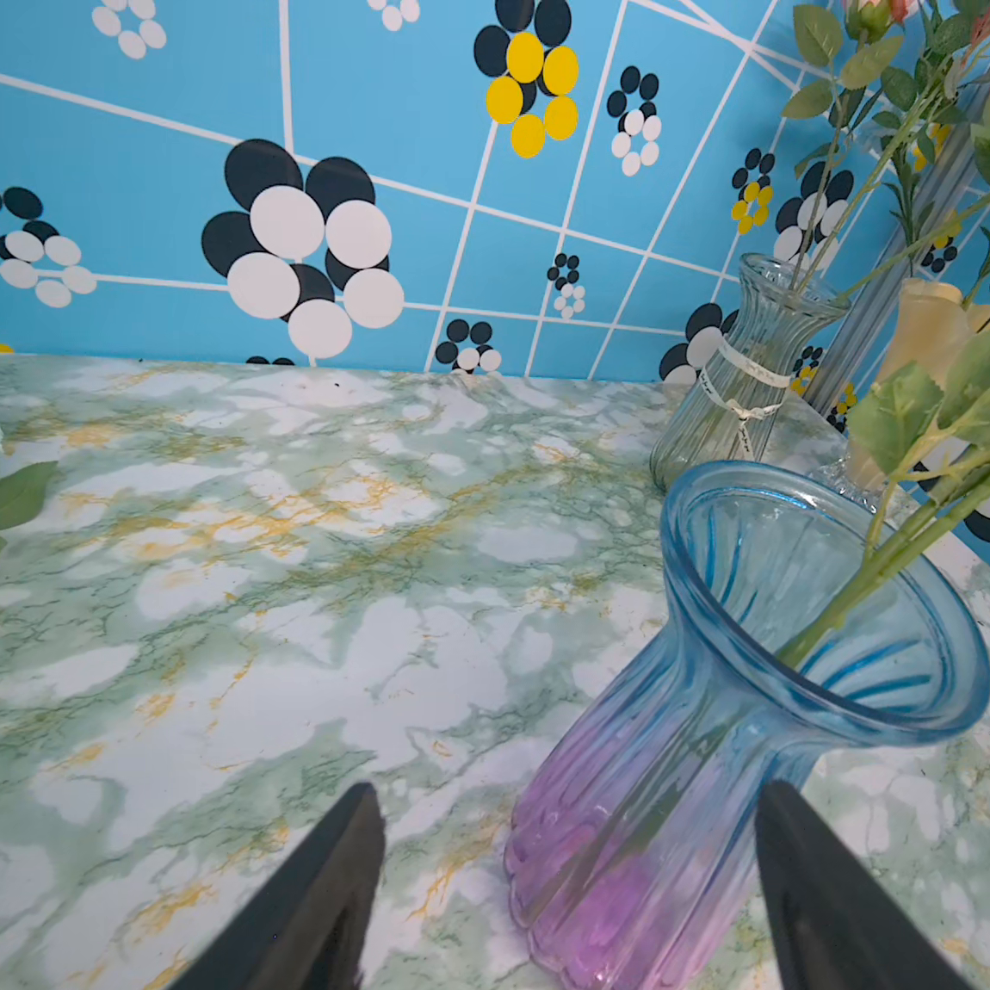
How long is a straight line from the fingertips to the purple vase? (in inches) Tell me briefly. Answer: Estimated at 5.5 in.
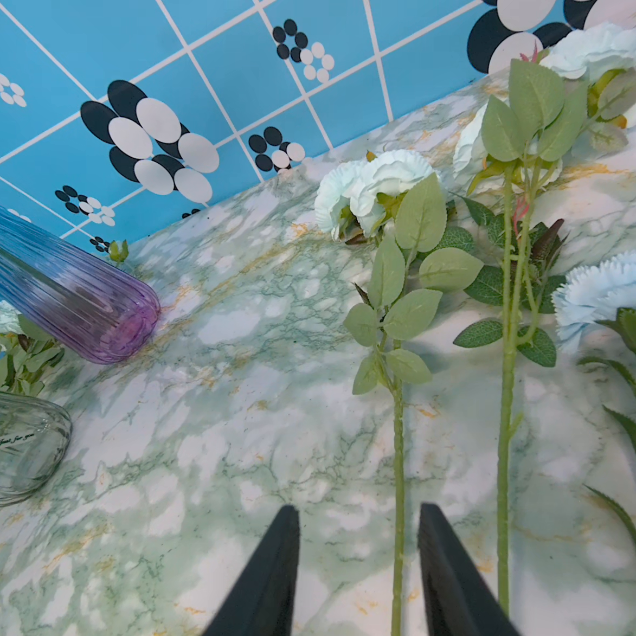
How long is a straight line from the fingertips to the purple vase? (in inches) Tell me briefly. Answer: Estimated at 16.6 in.
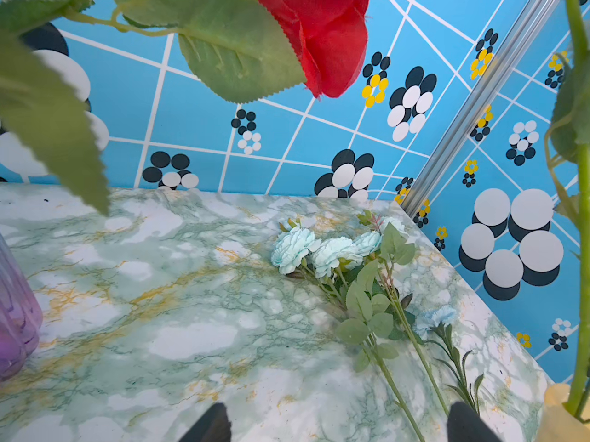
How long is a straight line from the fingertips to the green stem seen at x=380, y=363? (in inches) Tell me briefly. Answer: Estimated at 12.7 in.
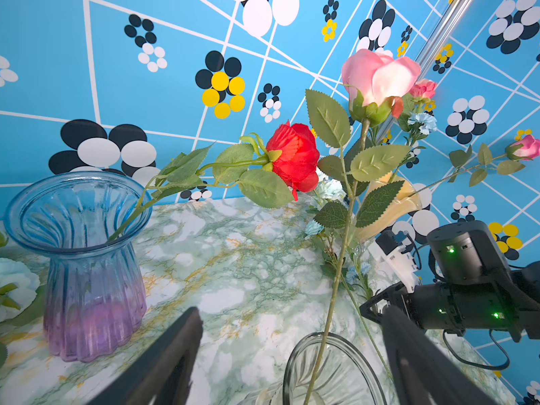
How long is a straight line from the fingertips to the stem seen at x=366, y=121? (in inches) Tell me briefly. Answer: Estimated at 6.9 in.
